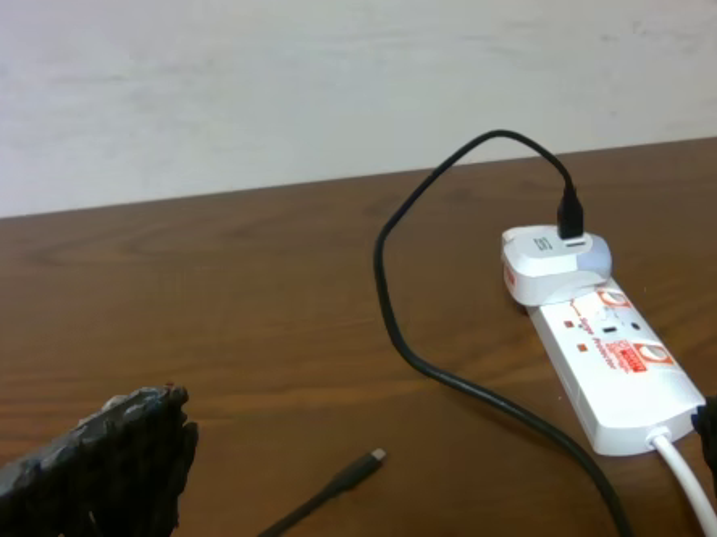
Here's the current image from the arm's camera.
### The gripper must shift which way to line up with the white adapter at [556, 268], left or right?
right

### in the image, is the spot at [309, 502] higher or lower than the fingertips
lower

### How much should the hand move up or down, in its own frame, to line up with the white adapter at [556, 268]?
down: 8.5 centimeters

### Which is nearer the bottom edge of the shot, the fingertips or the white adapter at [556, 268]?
the fingertips

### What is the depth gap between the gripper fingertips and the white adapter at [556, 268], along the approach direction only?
23.2 centimeters

